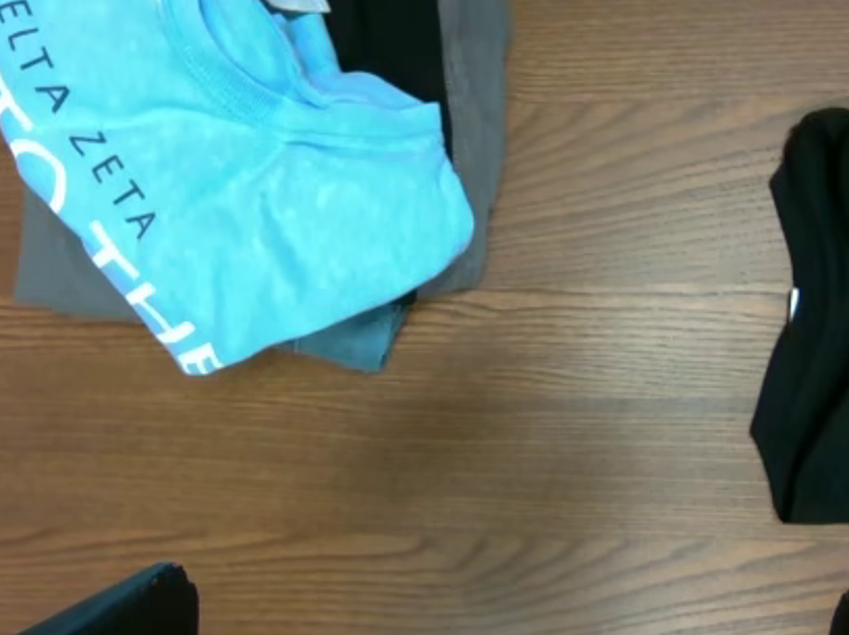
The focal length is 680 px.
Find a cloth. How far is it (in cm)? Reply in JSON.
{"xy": [256, 164], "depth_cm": 32.5}
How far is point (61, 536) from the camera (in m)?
0.472
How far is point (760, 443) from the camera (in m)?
0.427
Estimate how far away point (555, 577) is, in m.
0.440
